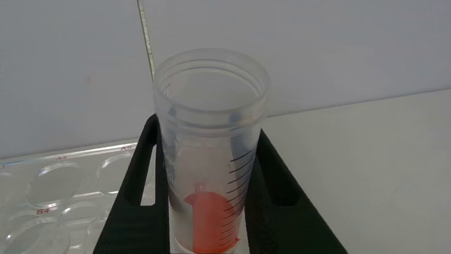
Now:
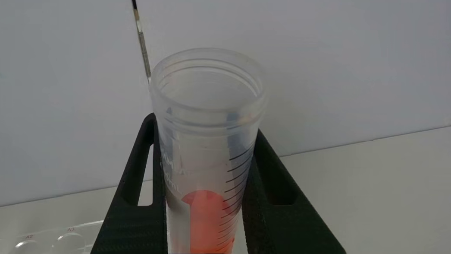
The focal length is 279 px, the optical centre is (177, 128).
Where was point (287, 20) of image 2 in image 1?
out of view
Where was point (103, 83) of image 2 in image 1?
out of view
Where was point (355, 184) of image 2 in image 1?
[418, 143]
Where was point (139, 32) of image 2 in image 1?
out of view
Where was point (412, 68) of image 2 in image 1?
out of view
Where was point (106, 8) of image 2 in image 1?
out of view
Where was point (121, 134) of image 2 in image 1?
[98, 63]
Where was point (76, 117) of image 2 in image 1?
[34, 32]
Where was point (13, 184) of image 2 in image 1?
out of view
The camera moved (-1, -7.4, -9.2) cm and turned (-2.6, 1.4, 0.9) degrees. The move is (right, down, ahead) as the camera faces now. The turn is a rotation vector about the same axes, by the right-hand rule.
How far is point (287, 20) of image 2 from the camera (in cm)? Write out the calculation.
Same point in image 1: out of view, so can't triangulate
Depth by eye ≈ 26.8 cm
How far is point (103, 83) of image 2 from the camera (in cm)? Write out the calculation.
Same point in image 1: out of view, so can't triangulate
Depth by eye ≈ 28.4 cm
